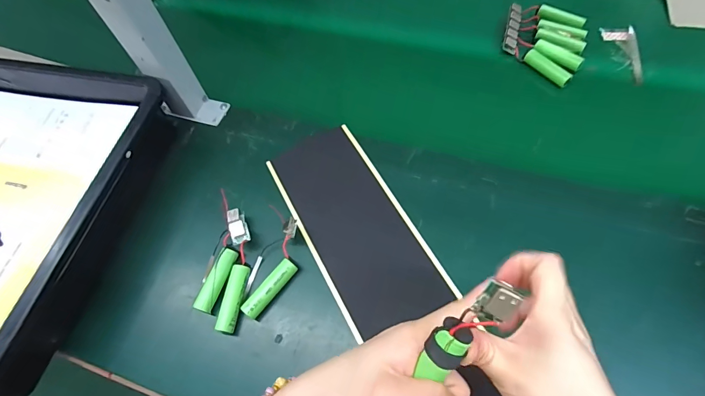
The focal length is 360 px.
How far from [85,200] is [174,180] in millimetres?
105

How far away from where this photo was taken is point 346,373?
211 millimetres

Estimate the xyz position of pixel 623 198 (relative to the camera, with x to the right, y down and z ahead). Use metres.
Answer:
(0.297, 0.001, 0.398)

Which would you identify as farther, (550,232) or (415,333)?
(550,232)

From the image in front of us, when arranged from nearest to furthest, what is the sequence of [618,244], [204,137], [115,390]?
[618,244], [204,137], [115,390]

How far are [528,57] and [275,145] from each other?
364mm

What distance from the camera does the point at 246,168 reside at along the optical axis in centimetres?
44.5

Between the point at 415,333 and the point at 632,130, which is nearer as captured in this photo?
the point at 415,333

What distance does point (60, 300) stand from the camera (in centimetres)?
34.4

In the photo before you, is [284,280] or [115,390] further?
[115,390]

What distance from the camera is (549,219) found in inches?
15.57

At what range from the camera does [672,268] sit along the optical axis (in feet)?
1.174

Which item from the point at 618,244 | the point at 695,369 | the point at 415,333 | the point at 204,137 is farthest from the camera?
the point at 204,137

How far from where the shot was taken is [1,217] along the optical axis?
41.2cm

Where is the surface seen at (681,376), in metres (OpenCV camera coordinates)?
(0.287, 0.156, 0.317)

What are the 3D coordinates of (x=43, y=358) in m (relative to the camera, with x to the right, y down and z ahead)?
(-0.294, 0.153, 0.346)

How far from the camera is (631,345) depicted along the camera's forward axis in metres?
0.341

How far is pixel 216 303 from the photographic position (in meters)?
0.366

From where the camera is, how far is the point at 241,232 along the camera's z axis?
1.250ft

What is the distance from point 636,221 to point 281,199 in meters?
0.386

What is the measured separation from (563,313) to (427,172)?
0.767 feet

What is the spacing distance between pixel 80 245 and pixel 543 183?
487 millimetres

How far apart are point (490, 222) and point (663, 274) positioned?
0.169 m
